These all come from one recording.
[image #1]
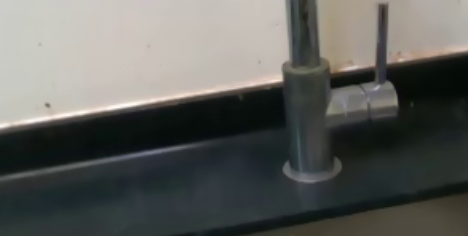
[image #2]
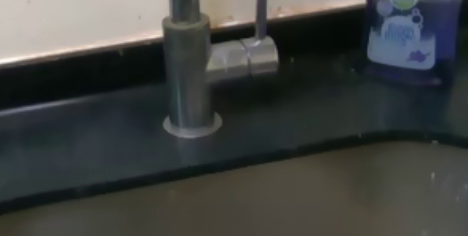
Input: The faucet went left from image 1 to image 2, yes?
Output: Yes.
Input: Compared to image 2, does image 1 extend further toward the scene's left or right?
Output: Left.
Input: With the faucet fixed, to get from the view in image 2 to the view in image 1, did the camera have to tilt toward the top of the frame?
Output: Yes.
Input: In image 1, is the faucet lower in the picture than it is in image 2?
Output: Yes.
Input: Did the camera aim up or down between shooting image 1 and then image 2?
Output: Down.
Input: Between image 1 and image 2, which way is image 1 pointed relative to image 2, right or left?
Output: Left.
